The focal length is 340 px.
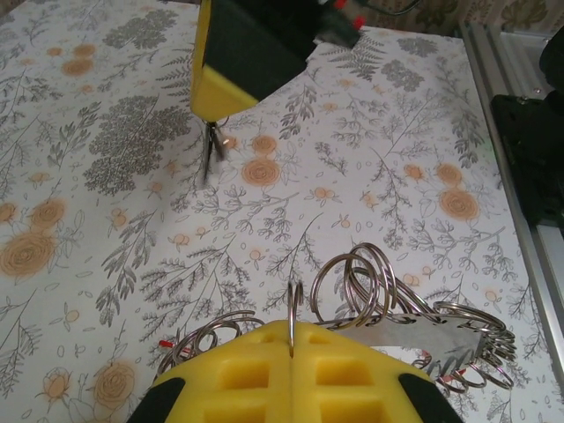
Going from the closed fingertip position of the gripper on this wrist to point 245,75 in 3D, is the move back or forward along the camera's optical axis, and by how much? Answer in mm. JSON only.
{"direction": "forward", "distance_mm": 87}

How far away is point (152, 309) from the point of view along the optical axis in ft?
0.877

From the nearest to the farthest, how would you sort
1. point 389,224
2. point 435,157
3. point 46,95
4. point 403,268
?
point 403,268 < point 389,224 < point 435,157 < point 46,95

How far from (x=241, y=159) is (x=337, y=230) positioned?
130 millimetres

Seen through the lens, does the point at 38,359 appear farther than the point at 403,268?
No

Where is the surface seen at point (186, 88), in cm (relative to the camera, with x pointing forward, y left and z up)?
(43.4, 12.5, 15.7)

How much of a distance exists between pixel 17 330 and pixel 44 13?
514 mm

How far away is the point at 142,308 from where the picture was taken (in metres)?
0.267

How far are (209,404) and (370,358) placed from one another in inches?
1.29

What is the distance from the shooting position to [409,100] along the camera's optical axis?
1.444ft

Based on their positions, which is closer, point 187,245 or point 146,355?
point 146,355

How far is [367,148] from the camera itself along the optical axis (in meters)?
0.384

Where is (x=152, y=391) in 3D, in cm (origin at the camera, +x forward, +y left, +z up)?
(6.1, 2.4, -3.2)

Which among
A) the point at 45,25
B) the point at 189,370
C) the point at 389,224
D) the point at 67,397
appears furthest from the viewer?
the point at 45,25

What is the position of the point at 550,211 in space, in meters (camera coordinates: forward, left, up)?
(0.333, -0.260, 0.000)

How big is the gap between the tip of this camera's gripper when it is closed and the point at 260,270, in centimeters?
20.0

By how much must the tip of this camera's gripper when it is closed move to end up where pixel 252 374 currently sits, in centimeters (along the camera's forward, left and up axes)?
(-2.1, 0.9, 0.0)

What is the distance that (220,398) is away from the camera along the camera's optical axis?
0.193ft

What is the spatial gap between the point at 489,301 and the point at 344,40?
24.2cm

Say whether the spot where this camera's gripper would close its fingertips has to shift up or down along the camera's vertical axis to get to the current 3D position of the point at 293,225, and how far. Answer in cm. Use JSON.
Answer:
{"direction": "up", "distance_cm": 2.2}

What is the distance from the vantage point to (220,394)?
0.195ft

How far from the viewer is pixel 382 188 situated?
35.2 centimetres

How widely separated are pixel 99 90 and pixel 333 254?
1.165 feet

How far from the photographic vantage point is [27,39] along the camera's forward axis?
48.5 centimetres

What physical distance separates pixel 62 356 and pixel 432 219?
1.080 feet

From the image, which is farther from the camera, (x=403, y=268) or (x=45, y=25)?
(x=45, y=25)

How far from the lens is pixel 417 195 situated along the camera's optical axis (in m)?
0.348
